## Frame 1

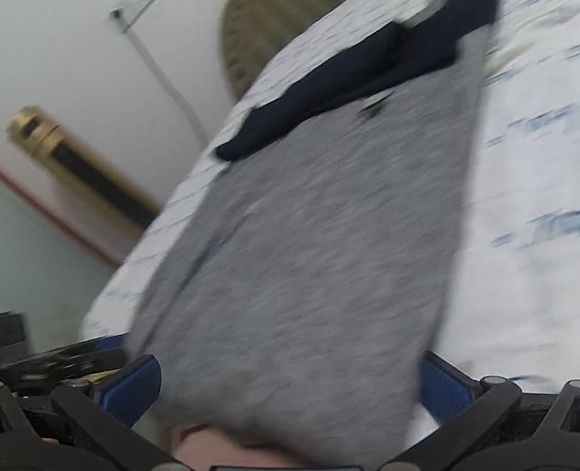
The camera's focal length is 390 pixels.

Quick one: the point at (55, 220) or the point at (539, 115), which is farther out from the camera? point at (55, 220)
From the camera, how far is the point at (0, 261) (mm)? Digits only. 939
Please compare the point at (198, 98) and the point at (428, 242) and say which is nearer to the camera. point at (428, 242)
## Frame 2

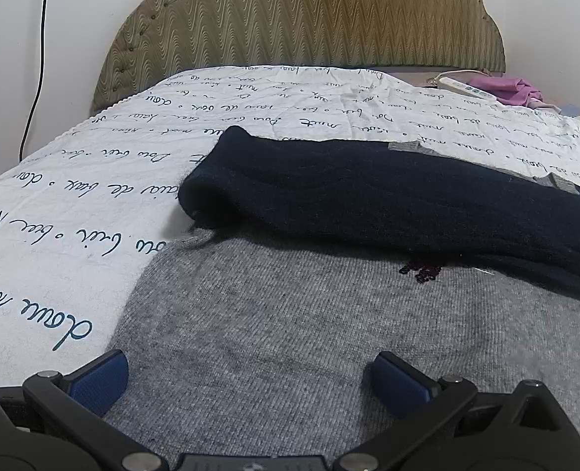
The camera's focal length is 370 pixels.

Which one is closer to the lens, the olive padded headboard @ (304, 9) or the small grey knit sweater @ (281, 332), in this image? small grey knit sweater
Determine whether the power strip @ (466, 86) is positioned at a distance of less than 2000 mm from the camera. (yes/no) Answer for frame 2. yes
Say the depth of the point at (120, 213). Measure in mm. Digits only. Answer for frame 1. 1058
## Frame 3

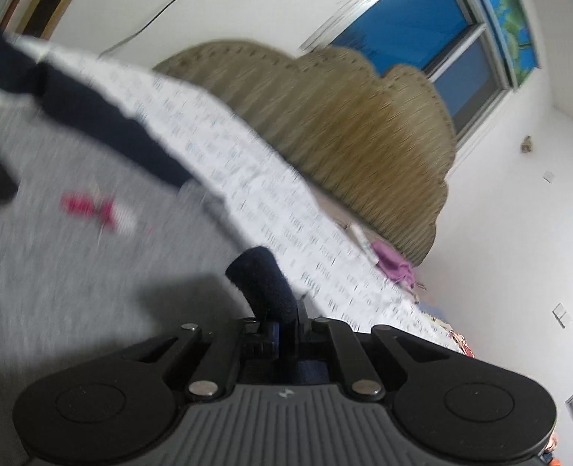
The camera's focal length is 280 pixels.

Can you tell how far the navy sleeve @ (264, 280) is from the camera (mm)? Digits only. 108
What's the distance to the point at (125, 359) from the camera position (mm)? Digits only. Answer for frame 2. 127
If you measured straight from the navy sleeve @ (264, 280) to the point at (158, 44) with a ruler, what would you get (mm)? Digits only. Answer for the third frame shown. 955
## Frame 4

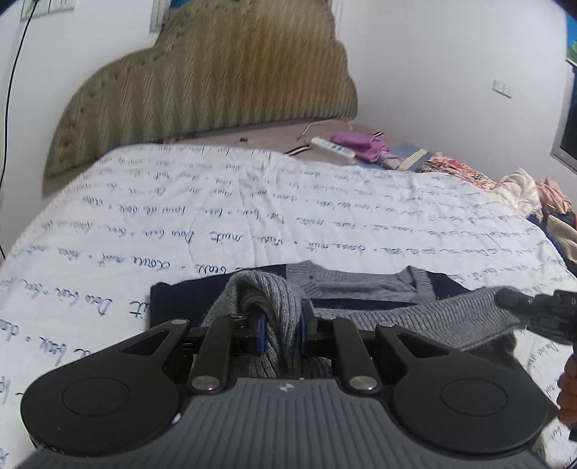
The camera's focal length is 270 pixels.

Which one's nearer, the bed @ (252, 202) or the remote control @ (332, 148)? bed
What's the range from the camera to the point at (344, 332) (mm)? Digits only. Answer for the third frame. 87
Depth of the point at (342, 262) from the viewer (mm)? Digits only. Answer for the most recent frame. 368
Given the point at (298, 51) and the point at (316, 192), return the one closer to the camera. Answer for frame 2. point at (316, 192)
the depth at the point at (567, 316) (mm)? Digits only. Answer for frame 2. 159
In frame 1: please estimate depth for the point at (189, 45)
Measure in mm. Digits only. 1124
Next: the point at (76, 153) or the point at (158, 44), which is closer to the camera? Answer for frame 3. point at (76, 153)
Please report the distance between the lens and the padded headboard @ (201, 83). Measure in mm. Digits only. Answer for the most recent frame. 798
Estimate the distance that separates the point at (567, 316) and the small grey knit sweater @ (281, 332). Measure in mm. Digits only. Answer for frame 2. 155
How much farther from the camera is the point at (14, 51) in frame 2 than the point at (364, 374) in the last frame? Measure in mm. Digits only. 520
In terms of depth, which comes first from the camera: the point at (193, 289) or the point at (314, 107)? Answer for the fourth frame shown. point at (193, 289)
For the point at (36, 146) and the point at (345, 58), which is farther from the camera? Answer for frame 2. point at (345, 58)
